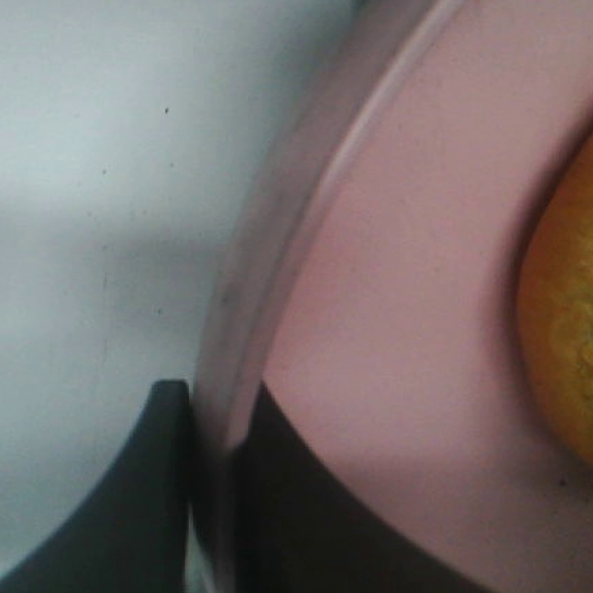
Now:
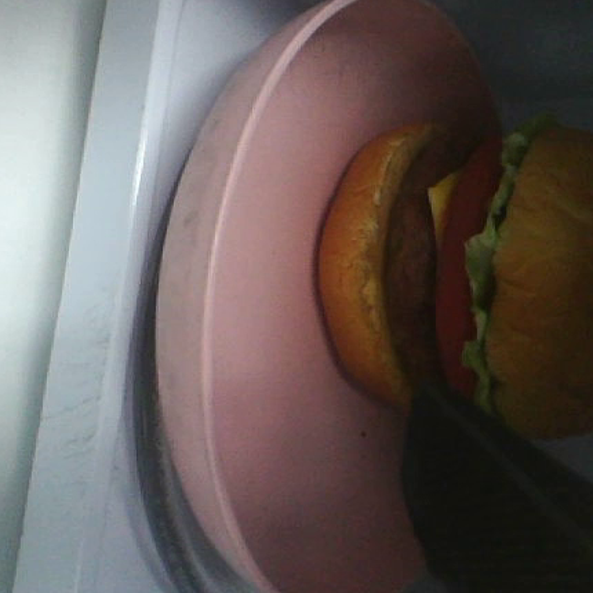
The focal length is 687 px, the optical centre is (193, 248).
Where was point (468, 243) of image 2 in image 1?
out of view
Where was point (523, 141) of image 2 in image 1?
out of view
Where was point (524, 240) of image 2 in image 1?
out of view
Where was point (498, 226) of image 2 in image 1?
out of view
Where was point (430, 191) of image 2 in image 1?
out of view
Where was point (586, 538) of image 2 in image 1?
on the gripper
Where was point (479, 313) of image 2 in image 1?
out of view
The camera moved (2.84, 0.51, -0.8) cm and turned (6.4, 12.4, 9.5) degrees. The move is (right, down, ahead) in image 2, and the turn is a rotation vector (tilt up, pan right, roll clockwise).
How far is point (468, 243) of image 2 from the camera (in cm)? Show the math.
Same point in image 1: out of view, so can't triangulate
Depth ~ 19.8 cm
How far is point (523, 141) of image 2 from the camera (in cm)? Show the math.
Same point in image 1: out of view, so can't triangulate
Depth ~ 20.4 cm
